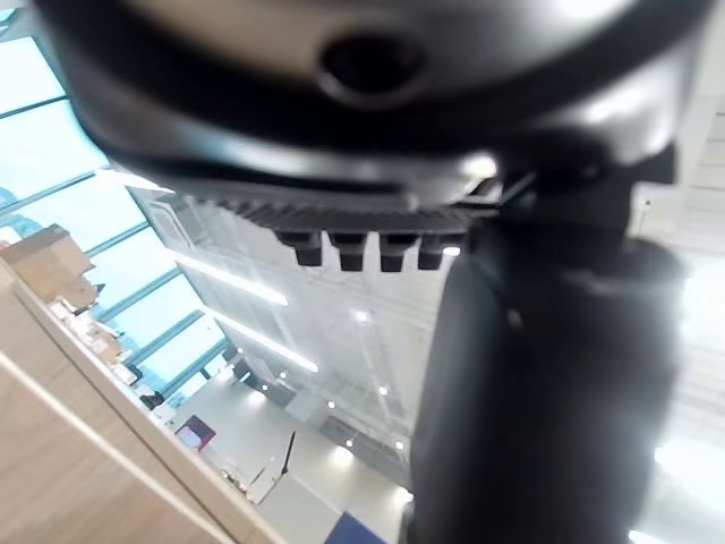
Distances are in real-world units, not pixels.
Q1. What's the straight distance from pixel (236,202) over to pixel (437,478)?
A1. That's roughly 6.5 centimeters.

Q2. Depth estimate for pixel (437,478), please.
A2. It's roughly 6.5 centimeters from the lens.

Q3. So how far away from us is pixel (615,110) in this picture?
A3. It's roughly 4.3 centimeters from the lens.

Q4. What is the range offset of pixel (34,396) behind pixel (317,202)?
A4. Approximately 7.4 centimeters.

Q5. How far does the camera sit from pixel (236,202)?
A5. Roughly 6.3 centimeters.

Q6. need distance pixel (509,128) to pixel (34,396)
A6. Around 19.4 centimeters, point to point.

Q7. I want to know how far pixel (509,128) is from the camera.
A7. Its depth is about 4.7 centimeters.

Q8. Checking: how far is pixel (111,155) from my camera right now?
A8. About 5.3 centimeters.

